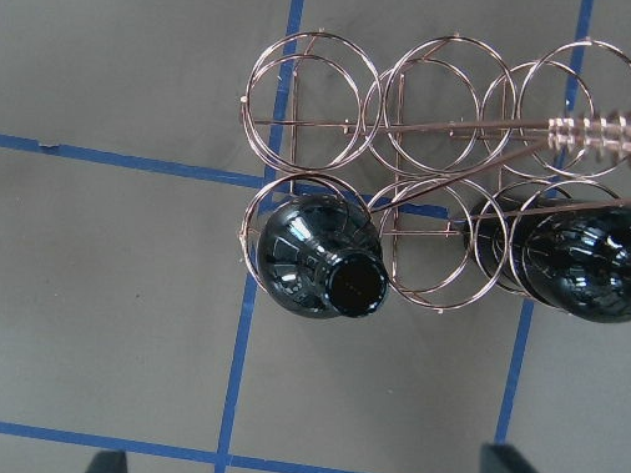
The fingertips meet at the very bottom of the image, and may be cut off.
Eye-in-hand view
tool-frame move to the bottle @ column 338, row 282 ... Right by 1 inch, up by 1 inch, forward by 3 inches.
